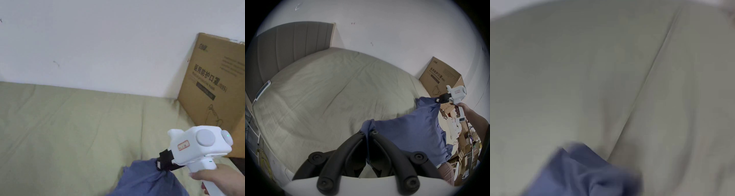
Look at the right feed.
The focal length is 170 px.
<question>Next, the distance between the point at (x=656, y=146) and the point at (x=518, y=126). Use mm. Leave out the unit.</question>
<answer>245</answer>
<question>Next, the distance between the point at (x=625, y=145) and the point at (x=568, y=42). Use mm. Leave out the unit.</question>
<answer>324</answer>
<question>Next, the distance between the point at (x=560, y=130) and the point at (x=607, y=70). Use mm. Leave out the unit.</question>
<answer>151</answer>
